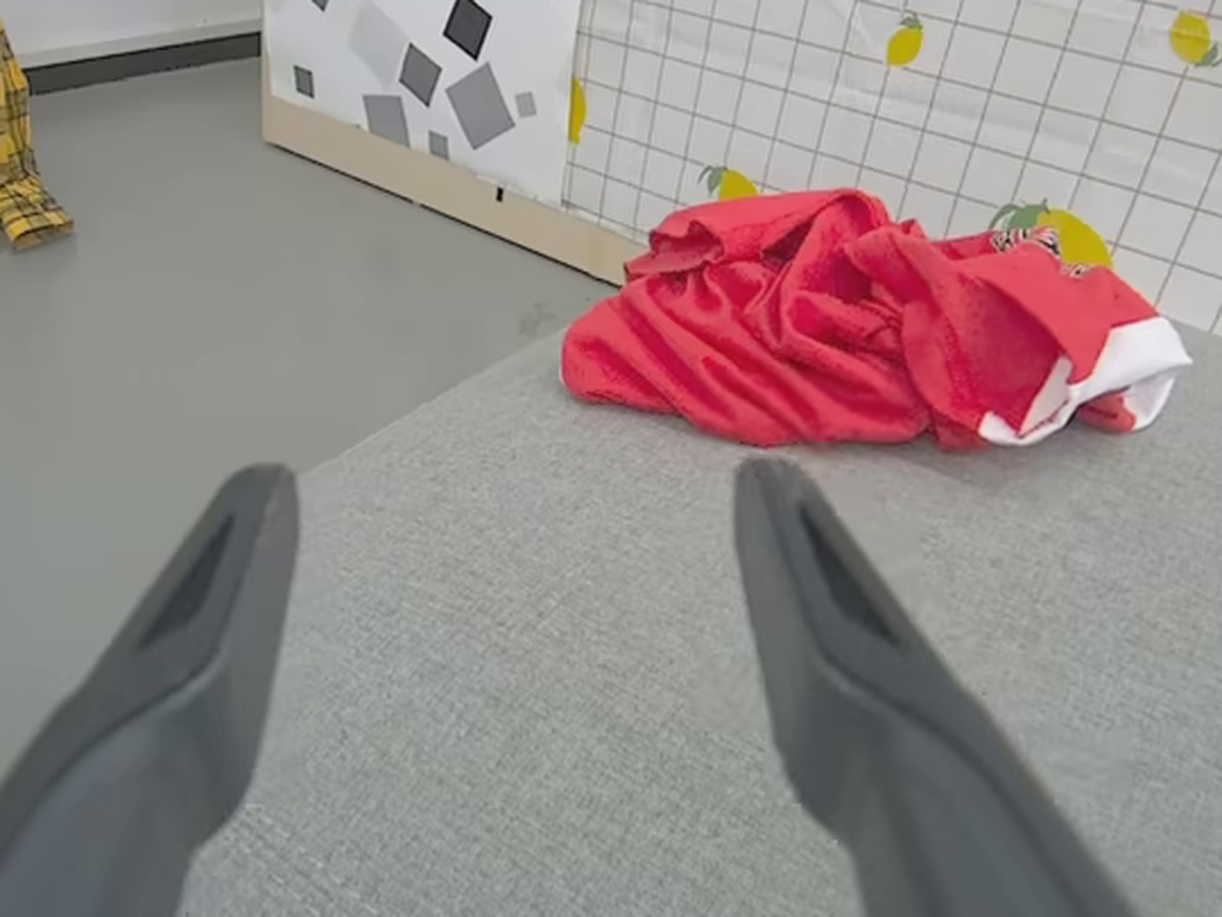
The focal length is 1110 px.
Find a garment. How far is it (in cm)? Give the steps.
Position in the image: (802, 327)
Endpoints: (587, 315), (1167, 322)
Apparent size = √((1167 − 587)² + (322 − 315)²) = 580 px
True size ≈ 21.2 cm
Distance = focal length × true size ÷ apparent size = 1110 × 21.2 ÷ 580 = 40.6 cm
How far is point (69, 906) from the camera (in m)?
0.066
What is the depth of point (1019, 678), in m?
0.311
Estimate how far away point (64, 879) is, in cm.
6.7
